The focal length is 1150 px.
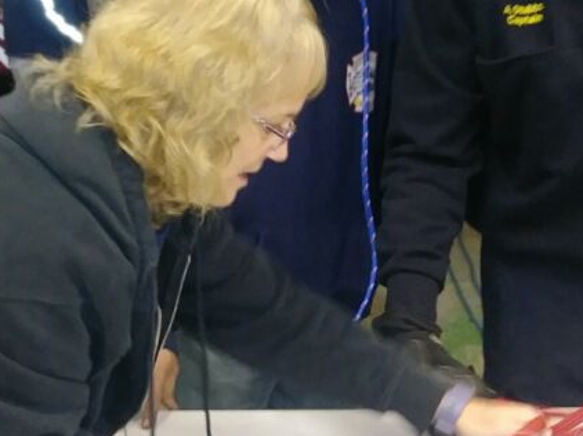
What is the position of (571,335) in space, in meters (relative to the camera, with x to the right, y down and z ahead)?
(0.36, 0.15, 1.56)

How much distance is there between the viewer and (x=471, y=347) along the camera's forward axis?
3.80 metres

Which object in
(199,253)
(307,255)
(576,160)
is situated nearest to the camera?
(199,253)

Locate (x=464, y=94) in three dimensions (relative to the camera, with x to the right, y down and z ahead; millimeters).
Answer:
(226, -163, 1546)

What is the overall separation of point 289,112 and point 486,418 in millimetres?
421

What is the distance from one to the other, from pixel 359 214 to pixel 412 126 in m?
0.26

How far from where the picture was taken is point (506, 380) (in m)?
1.65

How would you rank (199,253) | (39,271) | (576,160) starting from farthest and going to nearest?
(576,160) > (199,253) > (39,271)

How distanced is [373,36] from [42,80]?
82 centimetres

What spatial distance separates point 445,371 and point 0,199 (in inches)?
23.6

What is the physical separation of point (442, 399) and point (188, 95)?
1.61 feet

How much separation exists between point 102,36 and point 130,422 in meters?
0.53

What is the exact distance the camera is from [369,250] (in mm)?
1793

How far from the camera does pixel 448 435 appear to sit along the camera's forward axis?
1.29 metres

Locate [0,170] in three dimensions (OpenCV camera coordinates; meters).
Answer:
(-0.25, -0.04, 0.96)

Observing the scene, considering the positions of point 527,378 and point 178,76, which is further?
point 527,378

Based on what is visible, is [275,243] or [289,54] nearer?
[289,54]

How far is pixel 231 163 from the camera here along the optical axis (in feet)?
3.49

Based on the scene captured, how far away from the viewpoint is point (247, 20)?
3.27 ft

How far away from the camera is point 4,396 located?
0.95m

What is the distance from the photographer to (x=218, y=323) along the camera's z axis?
1.33 meters

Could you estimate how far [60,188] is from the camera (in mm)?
953

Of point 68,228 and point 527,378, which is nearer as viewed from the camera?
point 68,228
